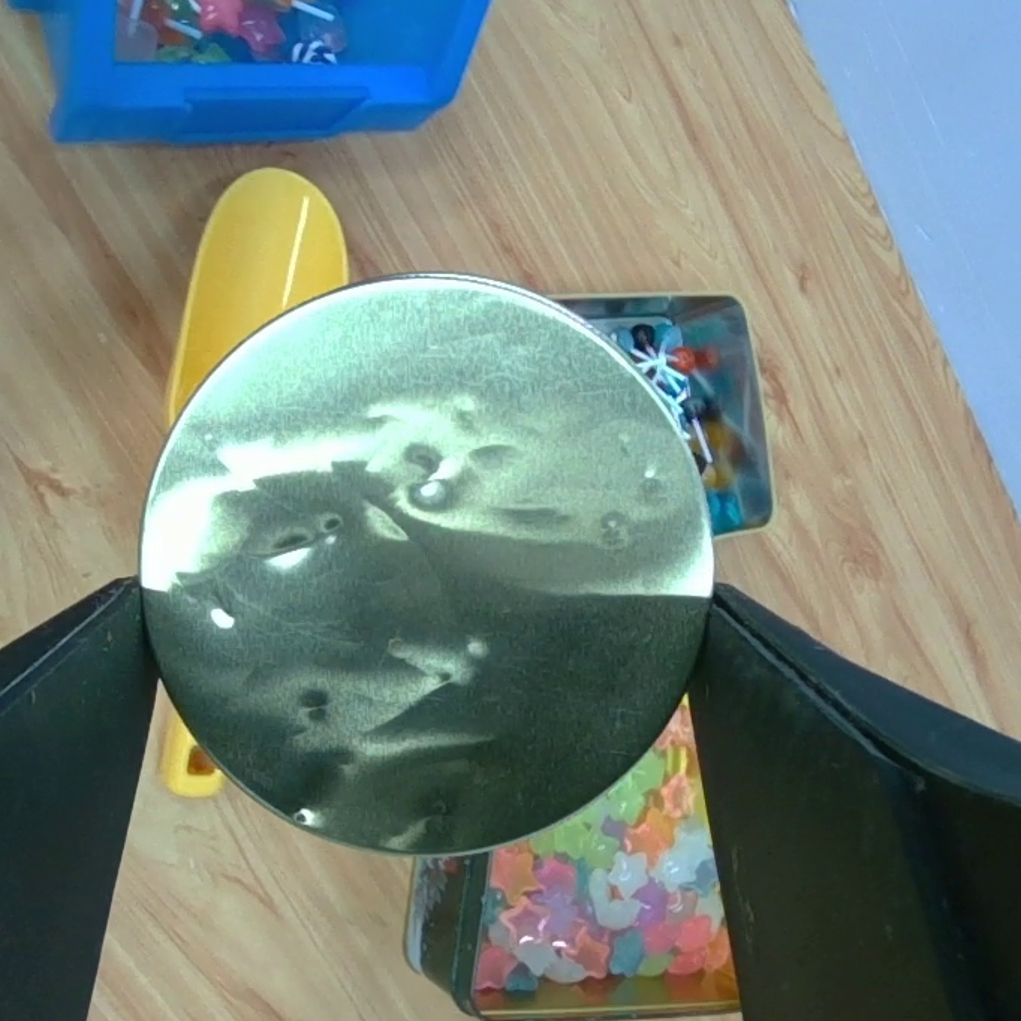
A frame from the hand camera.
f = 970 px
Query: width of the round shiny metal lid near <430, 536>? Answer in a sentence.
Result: That'd be about 79 millimetres.
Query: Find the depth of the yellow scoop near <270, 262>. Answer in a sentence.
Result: It's about 356 millimetres away.
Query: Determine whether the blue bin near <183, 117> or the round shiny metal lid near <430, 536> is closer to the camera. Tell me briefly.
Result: The round shiny metal lid, I think.
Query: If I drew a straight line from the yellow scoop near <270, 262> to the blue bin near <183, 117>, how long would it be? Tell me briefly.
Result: Close to 58 millimetres.
